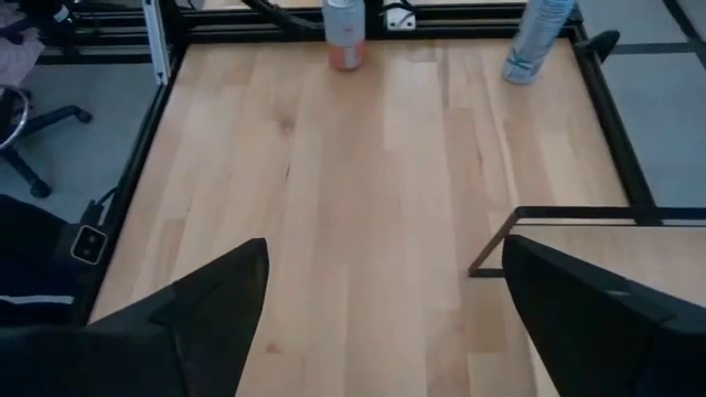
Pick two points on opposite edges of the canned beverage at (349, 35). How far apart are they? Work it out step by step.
Real span ≈ 6.2 cm
Opposite edges: (325, 35), (364, 35)
Span in pixels = 364 − 325 = 39 px
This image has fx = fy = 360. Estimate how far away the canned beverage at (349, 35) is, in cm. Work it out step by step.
Depth = focal length × real span ÷ span in pixels = 360 × 6.2 ÷ 39 = 57.2 cm
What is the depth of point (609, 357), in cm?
6.8
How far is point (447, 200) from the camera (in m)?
0.505
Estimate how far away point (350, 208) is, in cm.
50.7
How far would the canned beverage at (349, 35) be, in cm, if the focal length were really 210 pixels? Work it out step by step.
Depth = focal length × real span ÷ span in pixels = 210 × 6.2 ÷ 39 = 33.4 cm
